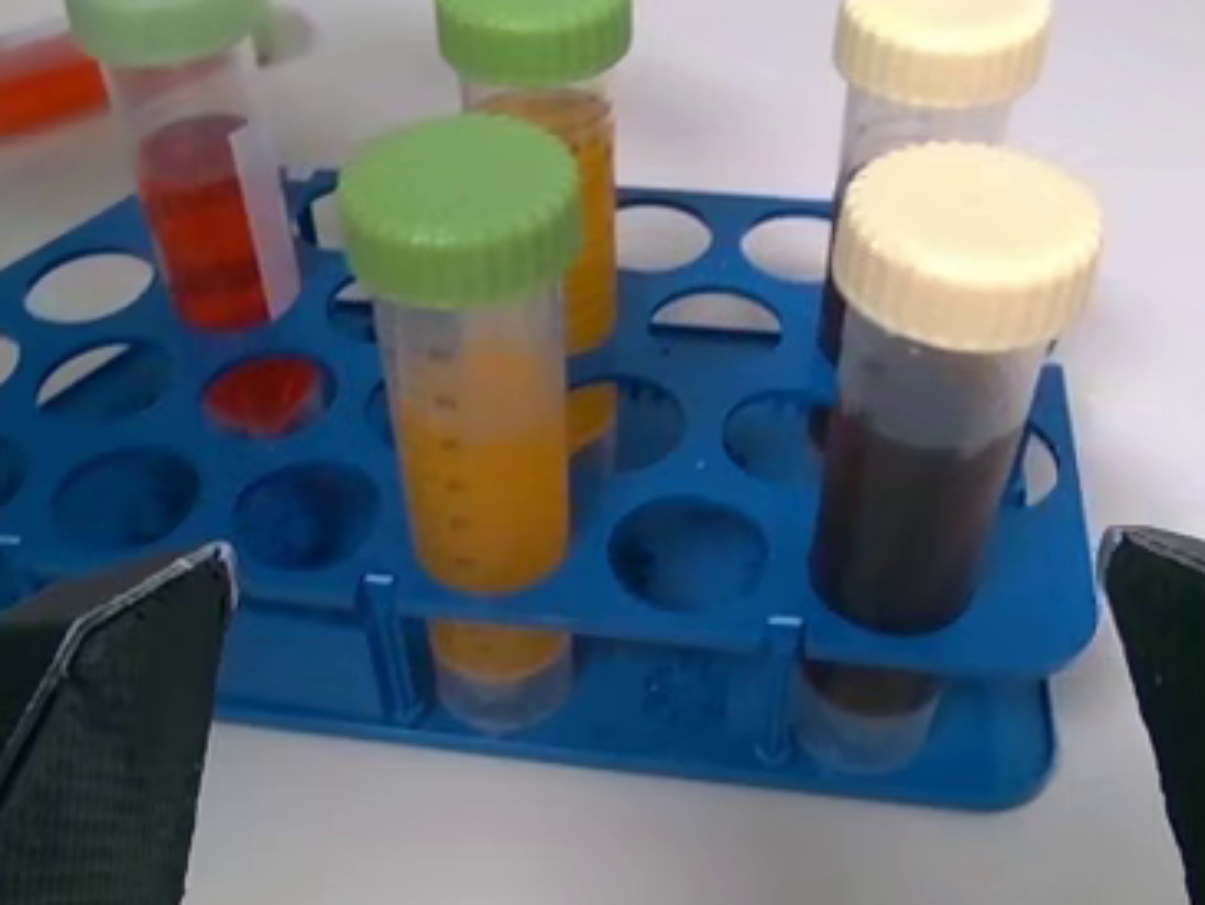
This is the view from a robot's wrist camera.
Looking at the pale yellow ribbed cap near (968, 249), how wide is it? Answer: ~3.4 centimeters
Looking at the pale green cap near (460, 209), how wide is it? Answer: ~3.2 centimeters
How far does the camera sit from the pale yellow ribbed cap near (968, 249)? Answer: ~17.2 centimeters
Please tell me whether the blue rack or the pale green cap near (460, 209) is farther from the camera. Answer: the blue rack
